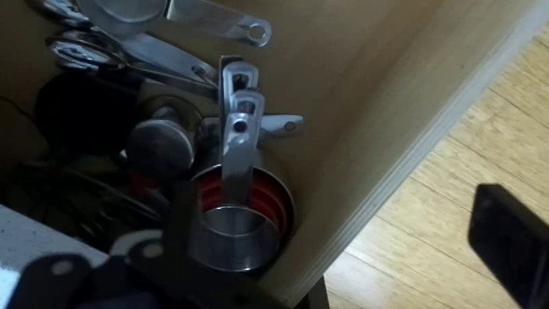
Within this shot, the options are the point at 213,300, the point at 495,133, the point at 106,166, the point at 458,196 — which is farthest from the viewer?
the point at 458,196

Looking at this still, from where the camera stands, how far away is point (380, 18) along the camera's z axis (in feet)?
1.053

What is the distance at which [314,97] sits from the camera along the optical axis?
1.127 feet

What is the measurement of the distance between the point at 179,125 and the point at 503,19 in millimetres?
189

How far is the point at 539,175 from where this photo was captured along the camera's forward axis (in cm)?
116.2

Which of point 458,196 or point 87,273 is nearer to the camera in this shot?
point 87,273

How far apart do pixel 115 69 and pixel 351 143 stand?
162 mm

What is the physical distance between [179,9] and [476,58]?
0.532 feet

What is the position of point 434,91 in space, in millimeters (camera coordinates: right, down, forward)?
(85, -34, 276)

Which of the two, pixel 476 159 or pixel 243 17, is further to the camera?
pixel 476 159

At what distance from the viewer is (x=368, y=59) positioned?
0.333 meters

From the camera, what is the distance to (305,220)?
13.46 inches

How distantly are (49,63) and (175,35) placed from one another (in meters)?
0.087

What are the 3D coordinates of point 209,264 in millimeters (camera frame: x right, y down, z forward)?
(-44, 73, 334)

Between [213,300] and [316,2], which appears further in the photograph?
[316,2]

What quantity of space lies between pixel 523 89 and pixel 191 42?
0.919 m

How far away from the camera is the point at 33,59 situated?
1.054ft

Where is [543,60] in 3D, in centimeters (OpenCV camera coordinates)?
(52.4, -18.4, 102.1)

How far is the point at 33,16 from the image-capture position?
30.7cm

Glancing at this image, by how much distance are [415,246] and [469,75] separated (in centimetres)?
106.7

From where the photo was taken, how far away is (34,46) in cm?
31.7

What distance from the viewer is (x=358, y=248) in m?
1.251

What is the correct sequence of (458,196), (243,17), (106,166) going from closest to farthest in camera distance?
1. (243,17)
2. (106,166)
3. (458,196)
